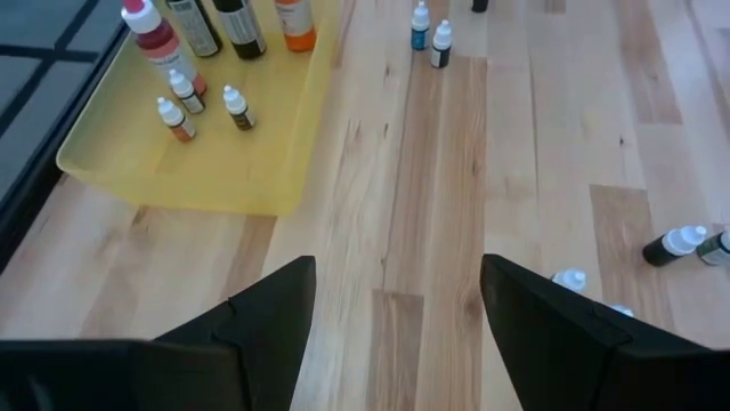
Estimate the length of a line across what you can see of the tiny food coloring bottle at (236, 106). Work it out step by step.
Physical span ≈ 4.5 cm
Opposite edges: (227, 86), (248, 129)
Apparent span = √((248 - 227)² + (129 - 86)²) = 48 px
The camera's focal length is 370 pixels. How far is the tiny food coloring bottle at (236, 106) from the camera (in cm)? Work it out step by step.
Depth = focal length × physical span / apparent span = 370 × 4.5 / 48 = 34.7 cm
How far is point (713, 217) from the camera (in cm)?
29.4
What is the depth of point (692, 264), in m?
0.278
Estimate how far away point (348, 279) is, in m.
0.290
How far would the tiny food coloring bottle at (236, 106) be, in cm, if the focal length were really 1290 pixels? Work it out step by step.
Depth = focal length × physical span / apparent span = 1290 × 4.5 / 48 = 120.9 cm
